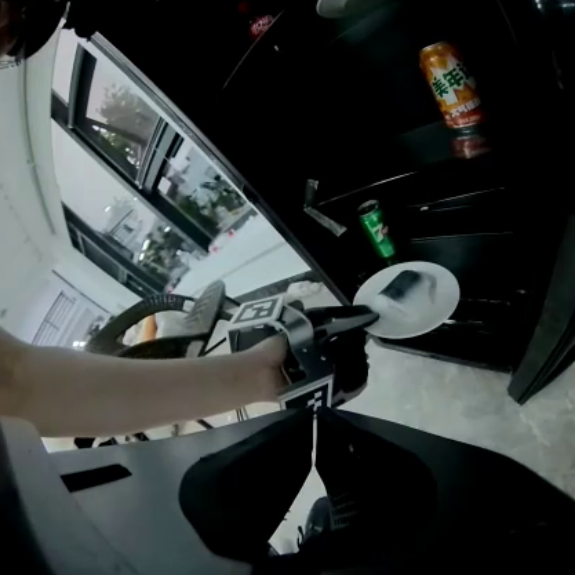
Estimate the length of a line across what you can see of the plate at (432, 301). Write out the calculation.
Physical size ~ 11.6 cm
Edges: (376, 311), (457, 282)
Size in pixels = sqrt((457 - 376)**2 + (311 - 282)**2) = 86 px
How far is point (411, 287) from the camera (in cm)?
27.1
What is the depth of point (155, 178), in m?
0.953
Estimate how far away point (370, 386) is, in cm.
55.9
